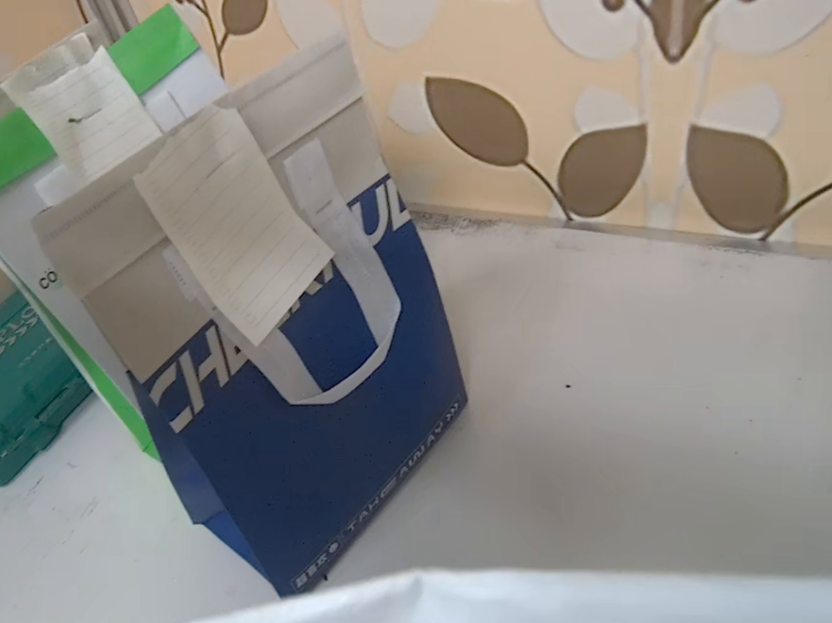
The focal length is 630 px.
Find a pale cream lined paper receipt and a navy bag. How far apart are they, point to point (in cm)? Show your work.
Pale cream lined paper receipt: pixel (253, 254), depth ≈ 34.3 cm
Navy bag: pixel (291, 427), depth ≈ 37.7 cm
Gap across the image ≈ 9.2 cm
Depth gap = 37.7 − 34.3 = 3.4 cm
Distance = √(gap across the image² + depth gap²) = √(9.2² + 3.4²) = 9.8 cm
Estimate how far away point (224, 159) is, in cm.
32.4
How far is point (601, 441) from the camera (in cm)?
43.4
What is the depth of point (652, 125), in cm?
51.4
